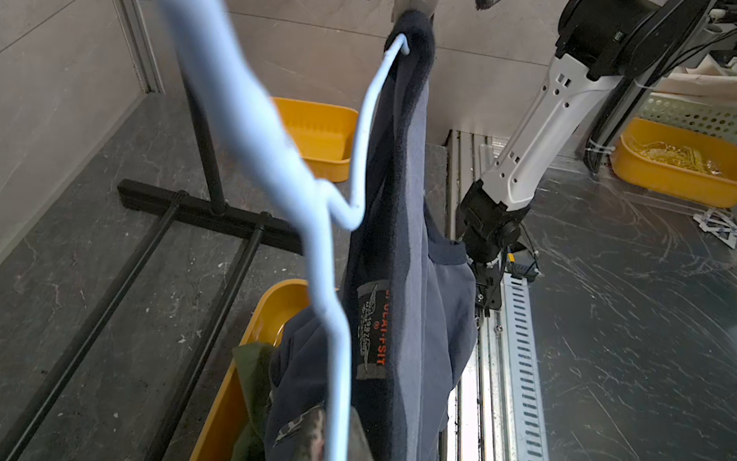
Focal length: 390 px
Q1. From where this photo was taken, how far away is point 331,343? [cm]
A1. 7.2 centimeters.

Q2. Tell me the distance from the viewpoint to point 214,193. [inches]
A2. 24.2 inches.

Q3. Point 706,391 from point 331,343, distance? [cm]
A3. 75.7 centimeters.

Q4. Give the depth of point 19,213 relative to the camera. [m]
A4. 0.617 meters.

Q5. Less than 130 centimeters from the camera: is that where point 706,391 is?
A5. Yep.

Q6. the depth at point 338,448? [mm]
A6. 73 millimeters.

